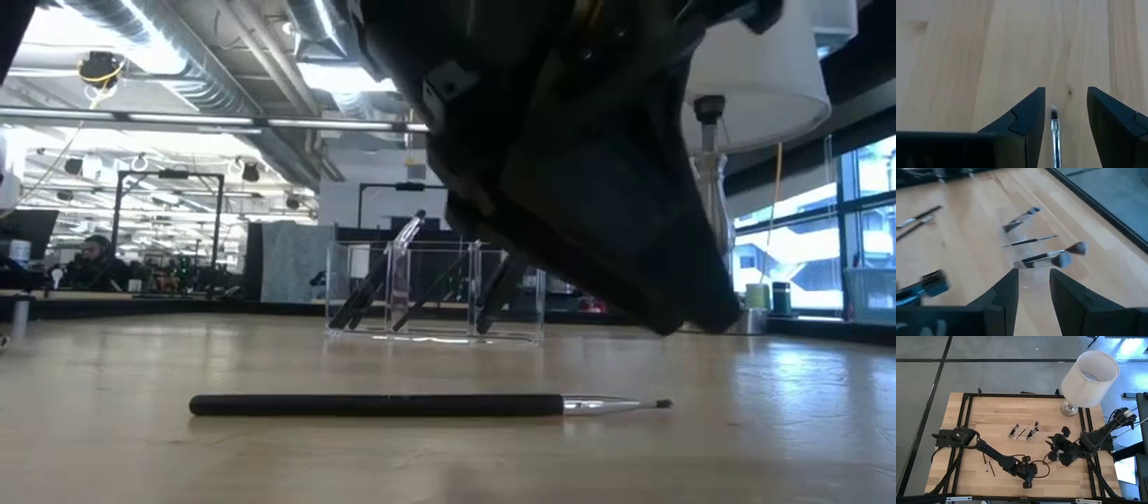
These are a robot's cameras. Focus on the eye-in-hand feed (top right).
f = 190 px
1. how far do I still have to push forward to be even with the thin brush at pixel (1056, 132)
around 0.6 centimeters
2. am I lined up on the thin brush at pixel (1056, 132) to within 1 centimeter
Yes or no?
no
